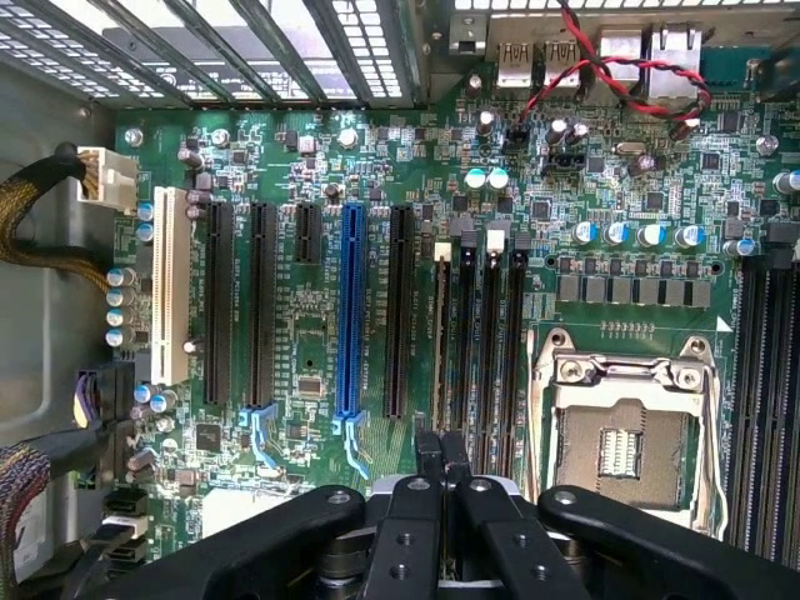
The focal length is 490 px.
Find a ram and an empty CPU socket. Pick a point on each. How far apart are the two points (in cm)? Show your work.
Ram: at (440, 336), depth ≈ 20.8 cm
Empty CPU socket: at (625, 443), depth ≈ 20.4 cm
Difference in the image plane ≈ 8.9 cm
Depth difference = 20.8 - 20.4 = 0.4 cm
Total distance = √(difference in the image plane² + depth difference²) = √(8.9² + 0.4²) = 8.9 cm
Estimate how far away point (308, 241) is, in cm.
20.7
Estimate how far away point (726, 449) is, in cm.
20.1
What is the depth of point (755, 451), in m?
0.199
